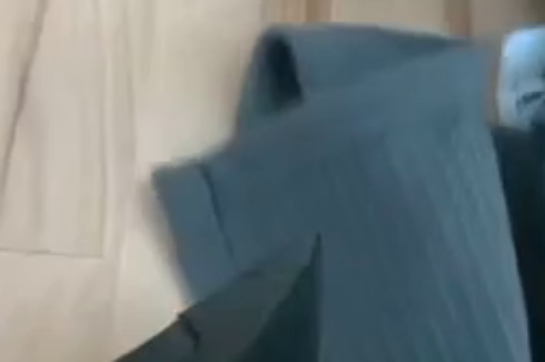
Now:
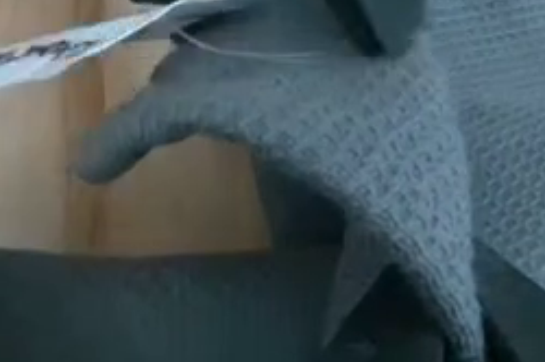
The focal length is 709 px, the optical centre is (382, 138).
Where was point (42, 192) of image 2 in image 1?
hidden
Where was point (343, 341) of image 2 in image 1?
on the gripper
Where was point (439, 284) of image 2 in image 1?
on the gripper
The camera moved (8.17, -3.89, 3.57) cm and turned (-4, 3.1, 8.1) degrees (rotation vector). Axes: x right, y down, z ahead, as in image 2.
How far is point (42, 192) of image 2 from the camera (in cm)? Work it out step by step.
In image 1: hidden, so can't triangulate
Depth by eye: about 16.7 cm
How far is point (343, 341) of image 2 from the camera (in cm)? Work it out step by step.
In image 1: it moves with the camera, so can't triangulate
Depth by eye: about 7.0 cm
